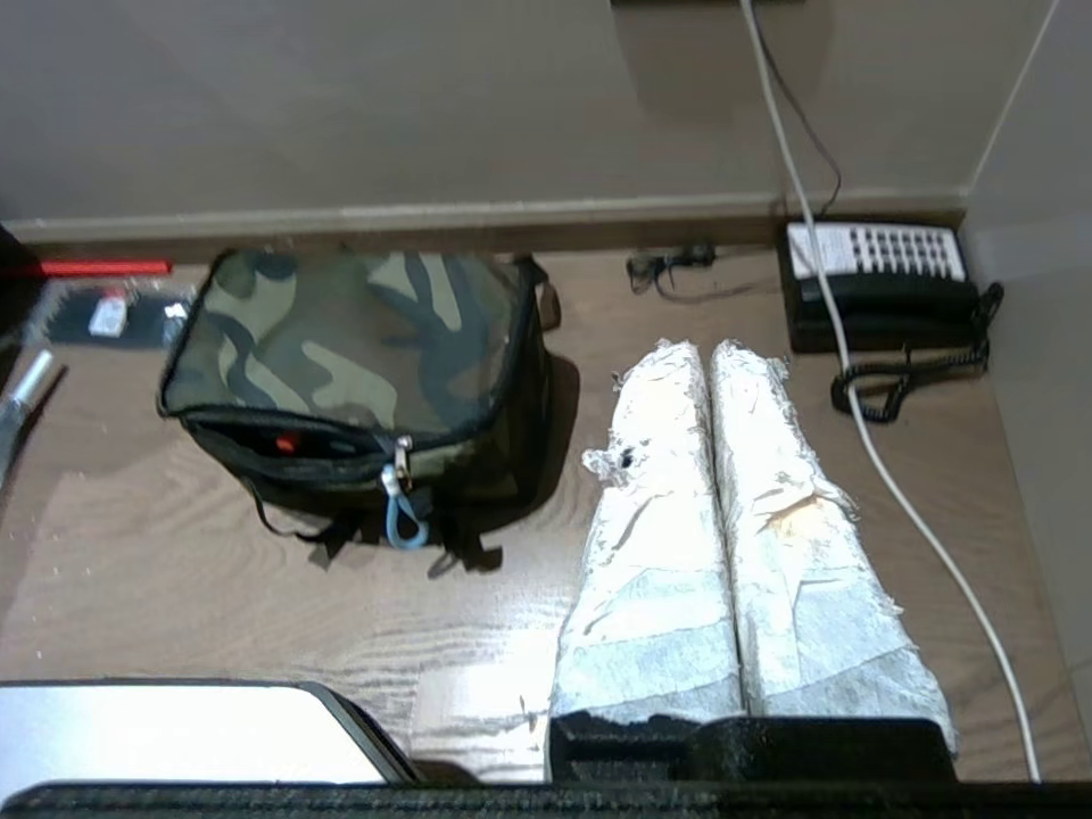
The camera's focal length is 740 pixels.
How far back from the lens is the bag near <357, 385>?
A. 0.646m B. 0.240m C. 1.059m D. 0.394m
A
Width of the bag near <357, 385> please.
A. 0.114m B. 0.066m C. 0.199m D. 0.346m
D
